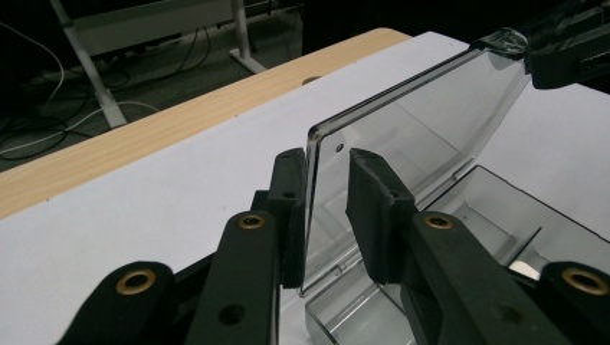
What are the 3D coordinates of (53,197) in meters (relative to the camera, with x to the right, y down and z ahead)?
(-0.228, 0.023, 0.281)

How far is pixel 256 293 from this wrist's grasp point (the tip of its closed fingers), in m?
0.064

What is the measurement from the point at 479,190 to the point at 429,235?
0.226 m

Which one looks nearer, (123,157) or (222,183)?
(222,183)

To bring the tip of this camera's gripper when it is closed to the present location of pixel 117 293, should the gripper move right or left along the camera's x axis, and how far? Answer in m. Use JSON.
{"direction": "left", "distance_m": 0.043}

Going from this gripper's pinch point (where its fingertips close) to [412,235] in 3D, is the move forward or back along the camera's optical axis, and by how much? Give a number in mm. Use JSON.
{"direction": "back", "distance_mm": 41}

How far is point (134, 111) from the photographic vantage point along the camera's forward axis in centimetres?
141.8

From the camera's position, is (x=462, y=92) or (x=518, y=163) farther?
(x=518, y=163)

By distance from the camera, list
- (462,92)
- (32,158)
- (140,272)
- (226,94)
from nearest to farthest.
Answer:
1. (140,272)
2. (462,92)
3. (226,94)
4. (32,158)

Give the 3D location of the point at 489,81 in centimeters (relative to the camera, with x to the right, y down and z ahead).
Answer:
(11.2, -5.6, 18.9)

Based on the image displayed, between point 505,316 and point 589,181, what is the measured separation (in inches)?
13.70

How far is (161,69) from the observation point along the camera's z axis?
5.450 feet

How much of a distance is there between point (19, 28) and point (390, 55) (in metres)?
1.573

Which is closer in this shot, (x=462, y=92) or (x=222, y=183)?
(x=462, y=92)

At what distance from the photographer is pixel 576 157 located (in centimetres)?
32.4

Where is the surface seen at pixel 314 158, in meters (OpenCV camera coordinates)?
(0.003, -0.004, 0.098)

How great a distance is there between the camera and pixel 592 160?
321 millimetres

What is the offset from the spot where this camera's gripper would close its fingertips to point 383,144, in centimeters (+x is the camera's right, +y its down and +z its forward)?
(2.4, -1.4, 2.6)

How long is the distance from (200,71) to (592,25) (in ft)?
5.629

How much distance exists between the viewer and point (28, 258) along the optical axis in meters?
0.240

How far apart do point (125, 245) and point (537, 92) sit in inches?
19.84

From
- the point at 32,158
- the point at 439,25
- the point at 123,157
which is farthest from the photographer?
the point at 32,158

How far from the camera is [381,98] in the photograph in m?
0.111

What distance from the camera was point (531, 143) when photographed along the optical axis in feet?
1.112

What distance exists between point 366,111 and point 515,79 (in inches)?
6.85

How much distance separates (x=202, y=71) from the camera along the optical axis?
1660 mm

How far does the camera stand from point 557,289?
57 mm
